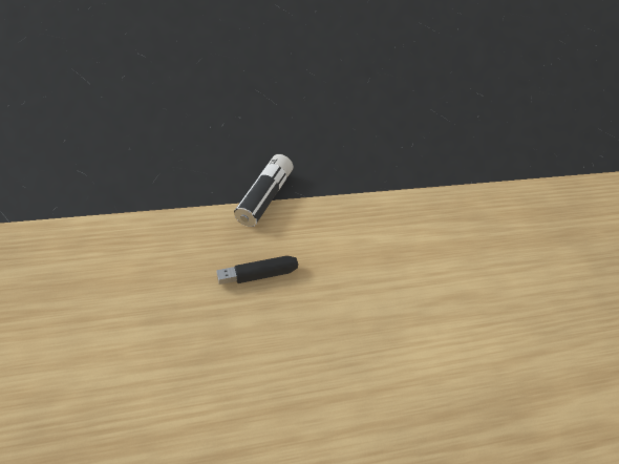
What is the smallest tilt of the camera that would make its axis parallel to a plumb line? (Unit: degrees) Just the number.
41

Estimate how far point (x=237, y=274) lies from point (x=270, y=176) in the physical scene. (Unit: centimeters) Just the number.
9

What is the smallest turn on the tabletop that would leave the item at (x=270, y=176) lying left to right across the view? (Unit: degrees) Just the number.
67

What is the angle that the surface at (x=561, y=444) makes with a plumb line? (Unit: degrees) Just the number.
90

